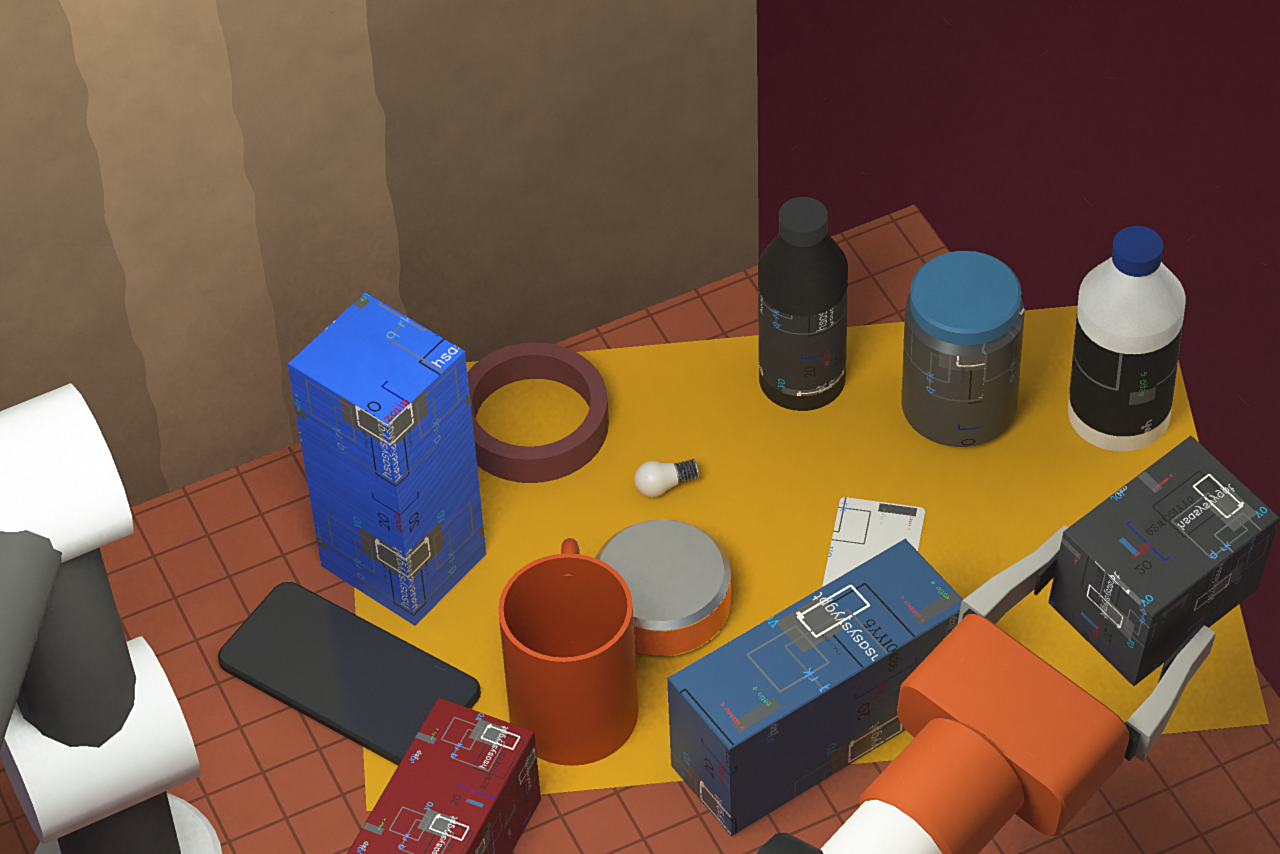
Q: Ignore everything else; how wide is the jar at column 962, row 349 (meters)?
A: 0.07
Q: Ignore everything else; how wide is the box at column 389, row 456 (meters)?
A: 0.10
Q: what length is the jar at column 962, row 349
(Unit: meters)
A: 0.13
